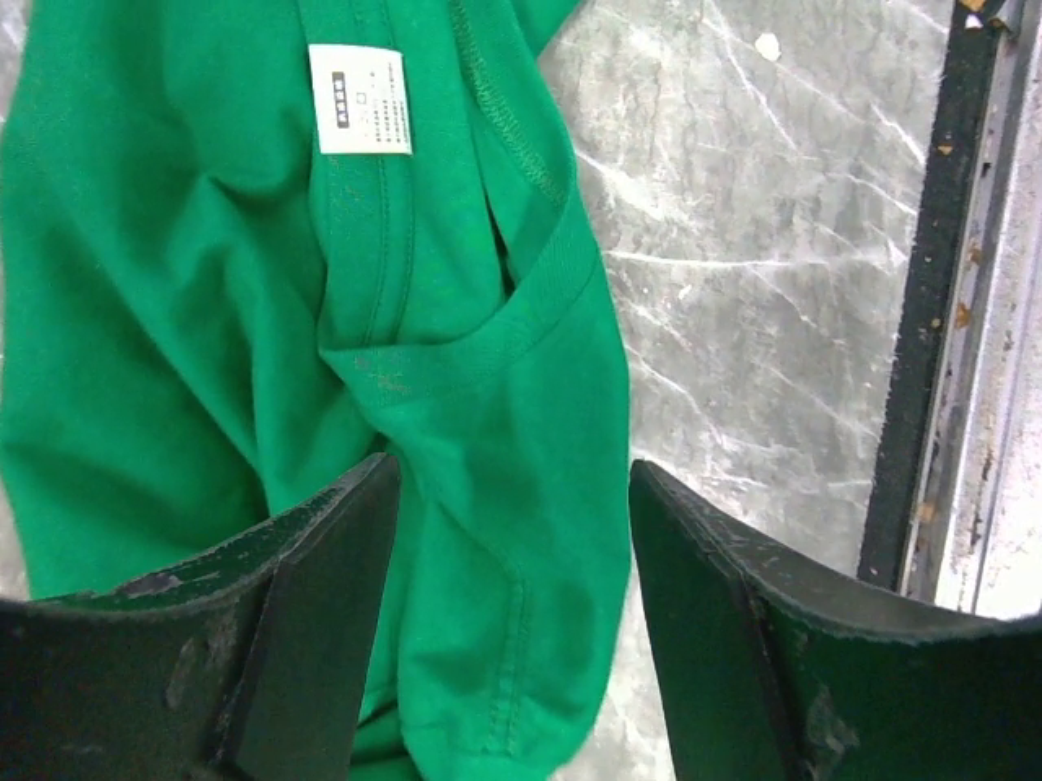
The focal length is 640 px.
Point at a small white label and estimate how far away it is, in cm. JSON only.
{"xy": [355, 80], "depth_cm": 19.1}
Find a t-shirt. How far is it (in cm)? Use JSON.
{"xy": [248, 309], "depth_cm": 18.8}
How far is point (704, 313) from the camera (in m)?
0.247
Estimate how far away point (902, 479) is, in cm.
26.0
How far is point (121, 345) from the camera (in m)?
0.185
